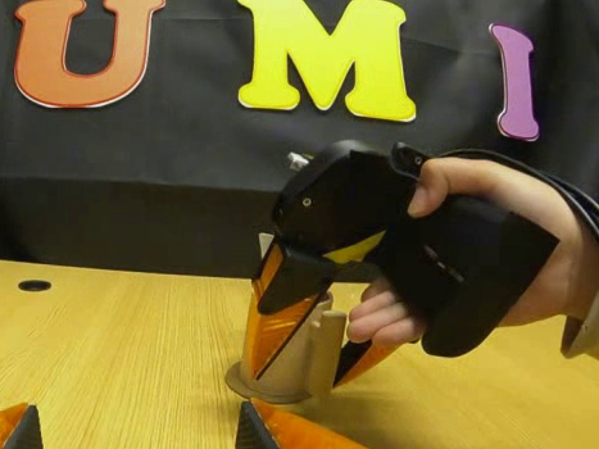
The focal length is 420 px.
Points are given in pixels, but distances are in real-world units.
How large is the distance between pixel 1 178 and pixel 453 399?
745mm

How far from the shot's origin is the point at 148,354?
0.37 m

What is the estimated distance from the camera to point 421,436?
296 mm

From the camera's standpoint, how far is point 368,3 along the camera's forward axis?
726mm

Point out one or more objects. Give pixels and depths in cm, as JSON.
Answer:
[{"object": "cup", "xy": [294, 357], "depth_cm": 32.7}]

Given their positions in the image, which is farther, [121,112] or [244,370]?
[121,112]

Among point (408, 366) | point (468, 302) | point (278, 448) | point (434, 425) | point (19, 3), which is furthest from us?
point (19, 3)

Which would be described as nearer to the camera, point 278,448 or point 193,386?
point 278,448

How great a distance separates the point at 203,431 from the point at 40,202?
21.37 inches

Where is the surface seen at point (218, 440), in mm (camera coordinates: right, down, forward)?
(-45, 178, 258)

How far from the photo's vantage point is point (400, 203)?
25.3 centimetres

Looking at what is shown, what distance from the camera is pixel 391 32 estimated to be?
2.429 ft

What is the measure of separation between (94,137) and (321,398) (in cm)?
57.2

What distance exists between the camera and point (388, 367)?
1.386 feet

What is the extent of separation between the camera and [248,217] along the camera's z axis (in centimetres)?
70.5

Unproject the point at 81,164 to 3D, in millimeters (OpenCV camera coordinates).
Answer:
(-357, -119, 608)

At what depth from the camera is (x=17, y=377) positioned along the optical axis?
26.6 cm

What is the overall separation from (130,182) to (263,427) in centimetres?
59.7
